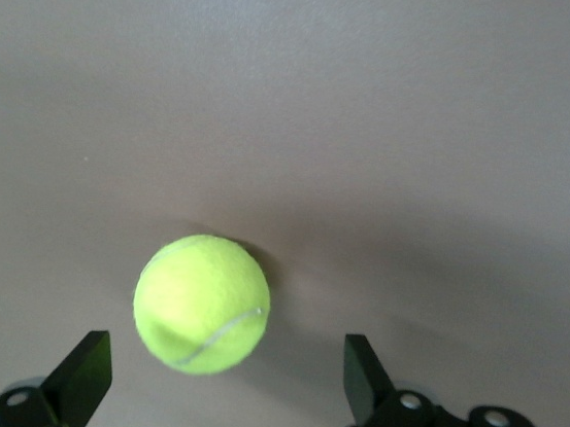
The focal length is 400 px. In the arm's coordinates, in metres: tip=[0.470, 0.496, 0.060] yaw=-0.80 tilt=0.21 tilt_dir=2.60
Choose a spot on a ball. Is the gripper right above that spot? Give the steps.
Ball: pixel (200, 304)
Going straight down, the gripper lands at: (230, 342)
Error right in the image ≈ -0.009 m
Error up in the image ≈ 0.020 m
Image right, in the arm's axes = (cos(yaw), sin(yaw)) = (cos(-0.80), sin(-0.80)) = (0.697, -0.717)
Image up, in the arm's axes = (-sin(yaw), cos(yaw)) = (0.717, 0.697)
Move = error right · image right + error up · image up = -0.009 · (0.697, -0.717) + 0.020 · (0.717, 0.697) = (0.008, 0.020) m
Goal = tip + move = (0.470, 0.496) + (0.008, 0.020) = (0.478, 0.516) m
Distance to move = √(0.008² + 0.020²) = 0.022 m
Lined up (within 0.02 m)? 0.022 ≥ 0.02, so no
